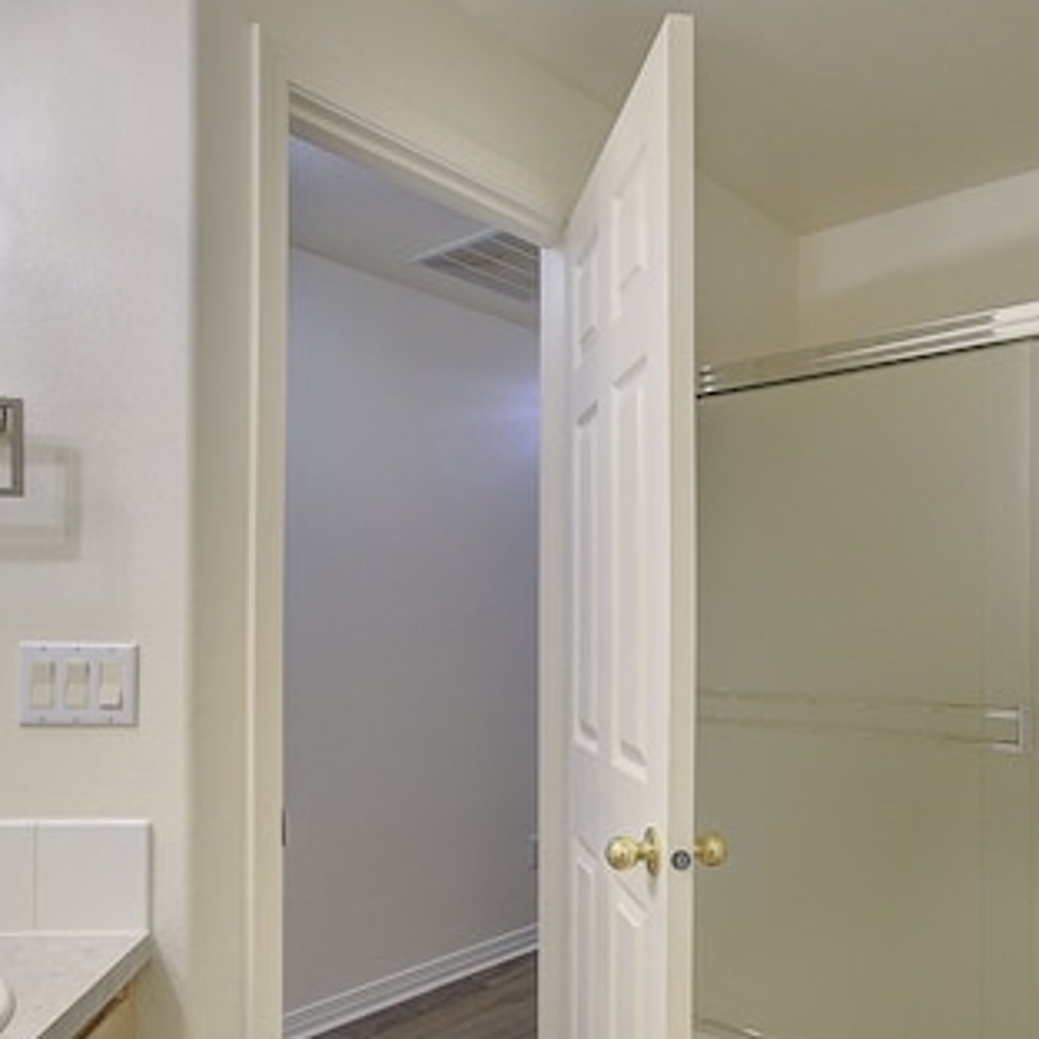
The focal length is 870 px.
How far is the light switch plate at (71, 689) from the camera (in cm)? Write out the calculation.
Endpoints: (18, 684), (138, 684)
Physical size ≈ 16.5 cm
Apparent size = 138 − 18 = 120 px
Distance = focal length × physical size / apparent size = 870 × 16.5 / 120 = 119.6 cm
